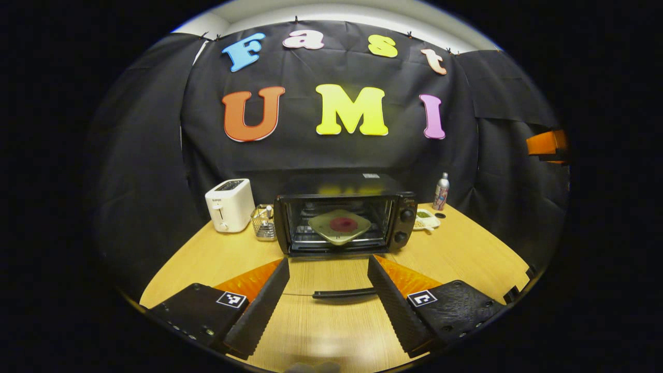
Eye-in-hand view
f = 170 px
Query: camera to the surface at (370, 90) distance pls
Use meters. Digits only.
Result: 0.625
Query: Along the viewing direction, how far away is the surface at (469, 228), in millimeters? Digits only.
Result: 438
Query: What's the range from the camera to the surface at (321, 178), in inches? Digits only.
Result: 18.2
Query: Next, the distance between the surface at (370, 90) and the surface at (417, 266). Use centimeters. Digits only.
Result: 79.7
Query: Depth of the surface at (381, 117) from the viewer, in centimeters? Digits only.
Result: 67.0
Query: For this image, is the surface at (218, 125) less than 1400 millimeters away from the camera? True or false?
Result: True
